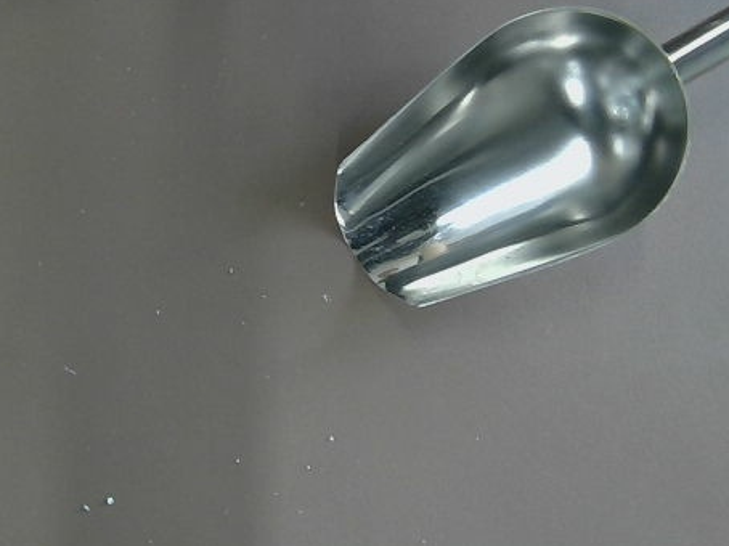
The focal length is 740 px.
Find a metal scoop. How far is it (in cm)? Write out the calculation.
Location: (541, 146)
Opposite edges: (551, 9), (669, 187)
Apparent size = sqrt((669 - 551)^2 + (187 - 9)^2) = 214 px
True size: about 8.5 cm
Depth = focal length * true size / apparent size = 740 * 8.5 / 214 = 29.4 cm
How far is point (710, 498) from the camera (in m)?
0.332
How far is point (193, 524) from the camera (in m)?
0.331
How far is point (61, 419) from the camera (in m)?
0.332
